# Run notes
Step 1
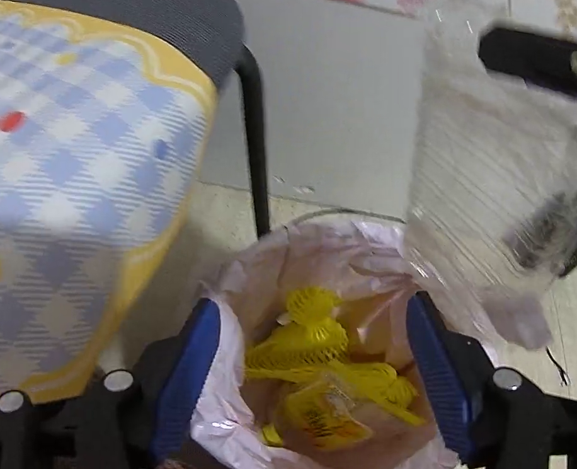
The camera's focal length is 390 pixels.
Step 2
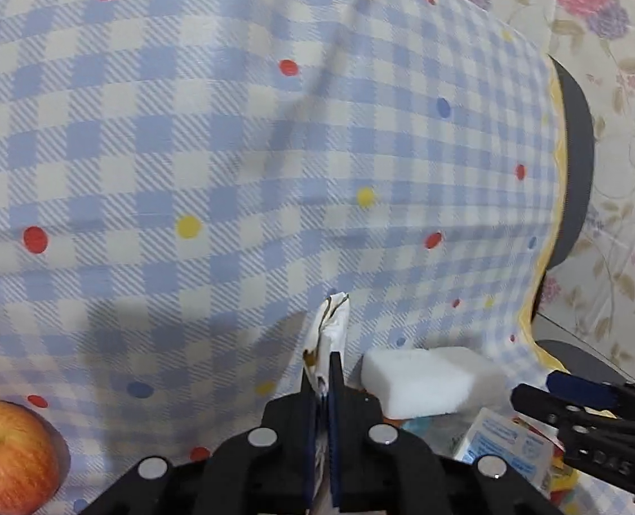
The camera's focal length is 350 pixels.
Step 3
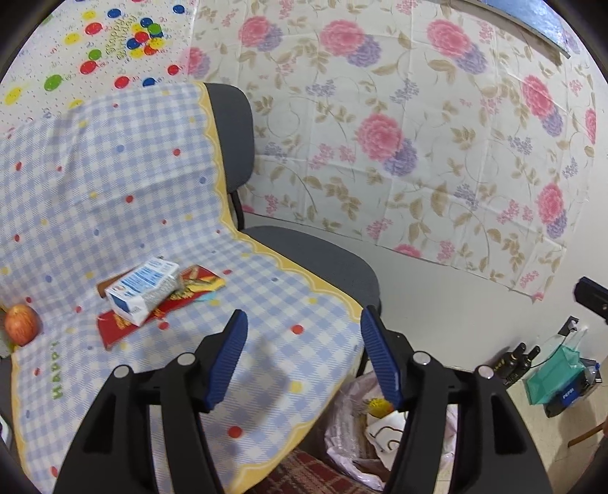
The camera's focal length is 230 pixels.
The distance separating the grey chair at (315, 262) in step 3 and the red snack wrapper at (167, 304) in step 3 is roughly 249 millimetres.
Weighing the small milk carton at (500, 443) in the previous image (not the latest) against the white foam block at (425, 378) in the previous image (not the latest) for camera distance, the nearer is the small milk carton.
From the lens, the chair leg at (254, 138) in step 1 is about 333 millimetres away.
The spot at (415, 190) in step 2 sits 219 millimetres from the camera.
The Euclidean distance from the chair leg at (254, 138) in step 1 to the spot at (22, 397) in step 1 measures 294 millimetres.
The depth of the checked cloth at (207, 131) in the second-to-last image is 131 millimetres.
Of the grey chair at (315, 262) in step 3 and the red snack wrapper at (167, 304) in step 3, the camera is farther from the grey chair.
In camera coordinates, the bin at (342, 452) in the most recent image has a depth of 277 millimetres.
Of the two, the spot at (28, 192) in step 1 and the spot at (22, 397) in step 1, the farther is the spot at (28, 192) in step 1.
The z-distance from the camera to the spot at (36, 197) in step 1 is 135 millimetres.
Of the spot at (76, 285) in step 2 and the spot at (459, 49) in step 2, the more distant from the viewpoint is the spot at (459, 49) in step 2.
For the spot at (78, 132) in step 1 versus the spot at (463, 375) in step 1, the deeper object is the spot at (78, 132) in step 1.
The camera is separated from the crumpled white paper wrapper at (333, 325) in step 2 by 129 millimetres.
